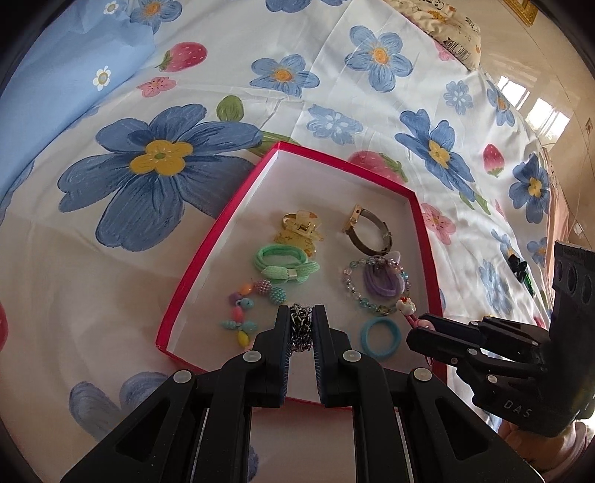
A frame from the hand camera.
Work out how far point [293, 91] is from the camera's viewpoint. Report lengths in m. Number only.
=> 0.381
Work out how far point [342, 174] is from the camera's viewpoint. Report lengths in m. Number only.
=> 0.309
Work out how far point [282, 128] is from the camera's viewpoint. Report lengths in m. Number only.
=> 0.340
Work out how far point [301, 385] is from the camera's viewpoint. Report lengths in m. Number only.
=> 0.145
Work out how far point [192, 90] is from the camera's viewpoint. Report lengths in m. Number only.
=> 0.311
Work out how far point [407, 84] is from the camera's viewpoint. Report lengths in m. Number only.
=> 0.401
